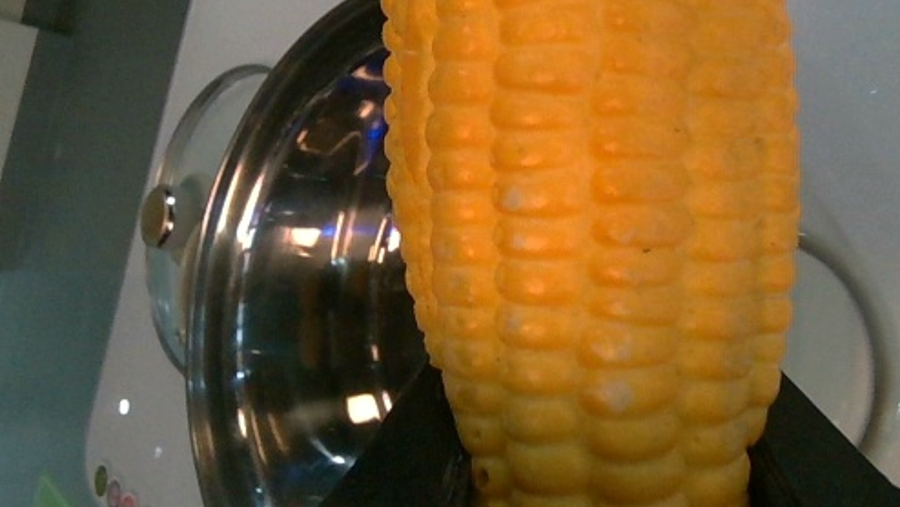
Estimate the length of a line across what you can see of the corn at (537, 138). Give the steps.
True span ≈ 4.4 cm
Opposite edges: (387, 138), (798, 138)
Apparent span = 798 − 387 = 411 px
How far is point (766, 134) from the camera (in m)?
0.072
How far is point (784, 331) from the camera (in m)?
0.074
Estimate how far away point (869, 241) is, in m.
0.287
